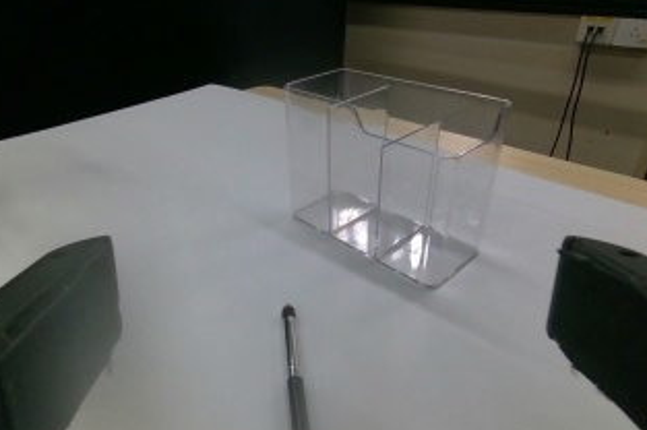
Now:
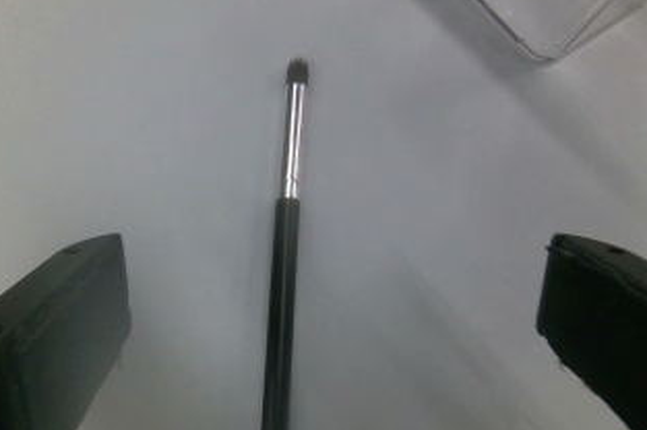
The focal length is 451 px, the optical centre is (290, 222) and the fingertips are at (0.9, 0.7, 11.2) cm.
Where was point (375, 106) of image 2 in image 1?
[339, 323]
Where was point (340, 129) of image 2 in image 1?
[320, 338]
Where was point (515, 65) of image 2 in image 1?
[417, 292]
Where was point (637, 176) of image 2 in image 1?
[511, 336]
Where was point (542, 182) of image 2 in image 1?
[455, 348]
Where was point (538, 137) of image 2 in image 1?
[443, 325]
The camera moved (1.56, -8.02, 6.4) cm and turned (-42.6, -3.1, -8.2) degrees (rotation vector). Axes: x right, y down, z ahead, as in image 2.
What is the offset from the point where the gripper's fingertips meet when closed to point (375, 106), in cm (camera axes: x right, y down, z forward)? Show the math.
Same point in image 1: (339, 323)
Lens distortion: small
With the camera's turn undone = (339, 323) rotated by (42.6, 3.1, 8.2) degrees = (383, -28)
Disparity in y = -28 − 106 = -134 px
Pixels from centre = -28 − 222 = -250 px
Depth = (focal length × move down − pixels from centre × move ahead) / disparity = (451 × (-8.02) − (-250) × 6.4) / (-134) = (-3617.02 − (-1600)) / (-134) = -2017.02 / (-134) = 15.1 cm
Right of the camera = (x − centre x) × depth / focal length = (375 − 290) × 15.1 / 451 = 2.8 cm
Down from the camera = (y − centre y) × depth / focal length = (106 − 222) × 15.1 / 451 = -3.9 cm
Offset = (right, down, depth) − fingertips = (2.8, -3.9, 15.1) − (0.9, 0.7, 11.2) = (1.9, -4.6, 3.9) cm
Would the fingertips close on that exact spot? no
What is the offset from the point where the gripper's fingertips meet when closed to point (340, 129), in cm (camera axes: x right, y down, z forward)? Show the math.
Same point in image 1: (320, 338)
Lens distortion: small
With the camera's turn undone = (320, 338) rotated by (42.6, 3.1, 8.2) degrees = (358, -13)
Disparity in y = -13 − 129 = -142 px
Pixels from centre = -13 − 222 = -235 px
Depth = (focal length × move down − pixels from centre × move ahead) / disparity = (451 × (-8.02) − (-235) × 6.4) / (-142) = (-3617.02 − (-1504)) / (-142) = -2113.02 / (-142) = 14.9 cm
Right of the camera = (x − centre x) × depth / focal length = (340 − 290) × 14.9 / 451 = 1.7 cm
Down from the camera = (y − centre y) × depth / focal length = (129 − 222) × 14.9 / 451 = -3.1 cm
Offset = (right, down, depth) − fingertips = (1.7, -3.1, 14.9) − (0.9, 0.7, 11.2) = (0.8, -3.8, 3.7) cm
Would the fingertips close on that exact spot? no
